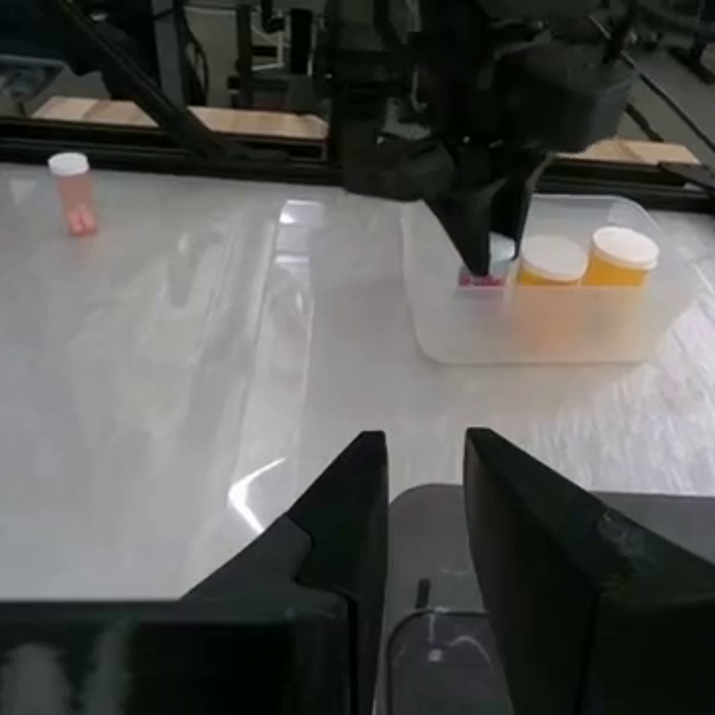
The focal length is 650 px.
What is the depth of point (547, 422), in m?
0.391
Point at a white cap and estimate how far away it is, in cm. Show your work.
Pixel: (624, 247)
Edge pixels: (592, 237), (656, 258)
Span in the image = √((656 − 592)² + (258 − 237)²) = 67 px
Real span ≈ 4.3 cm
Distance from the camera = focal length × real span ÷ span in the image = 650 × 4.3 ÷ 67 = 41.7 cm
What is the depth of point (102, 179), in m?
0.587
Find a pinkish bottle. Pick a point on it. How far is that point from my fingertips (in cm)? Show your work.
Where the fingertips would meet: at (437, 467), depth ≈ 10.9 cm
Pinkish bottle: at (68, 165), depth ≈ 48.3 cm
Ahead = object depth − fingertip depth = 48.3 − 10.9 = 37.4 cm
Right of the fingertips ≈ -23.9 cm
Down from the fingertips ≈ -16.1 cm
Distance = √(ahead² + right² + down²) = √(37.4² + (-23.9)² + (-16.1)²) = 47.2 cm
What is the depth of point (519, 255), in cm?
41.4
